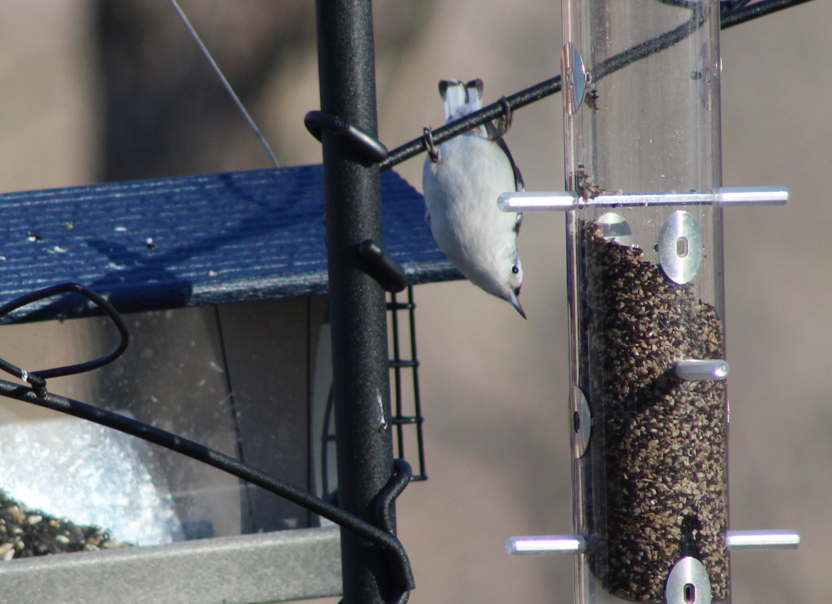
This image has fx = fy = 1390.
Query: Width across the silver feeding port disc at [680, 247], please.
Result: Probably around 2.2 centimetres.
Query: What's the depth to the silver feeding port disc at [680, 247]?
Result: The silver feeding port disc at [680, 247] sits about 65.8 centimetres away.
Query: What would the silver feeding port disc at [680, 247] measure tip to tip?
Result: I'd put the silver feeding port disc at [680, 247] at 3.5 centimetres.
